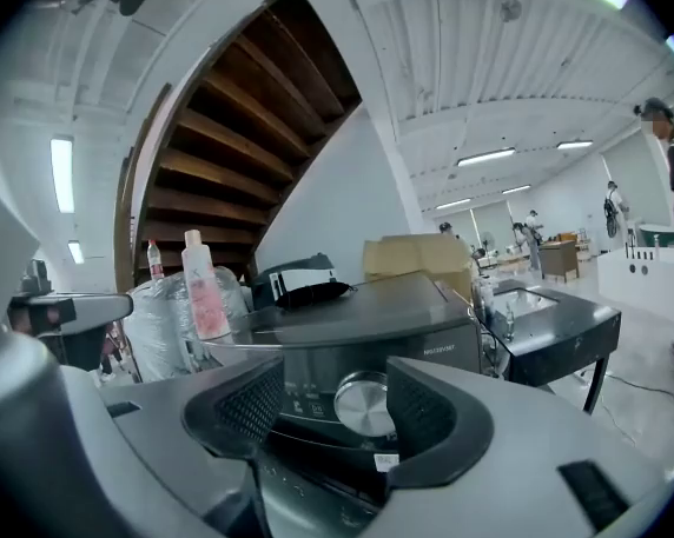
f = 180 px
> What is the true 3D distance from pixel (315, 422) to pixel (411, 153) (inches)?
138.4
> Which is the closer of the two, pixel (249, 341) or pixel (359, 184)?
pixel (249, 341)
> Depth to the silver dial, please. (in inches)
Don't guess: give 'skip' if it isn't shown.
5.2
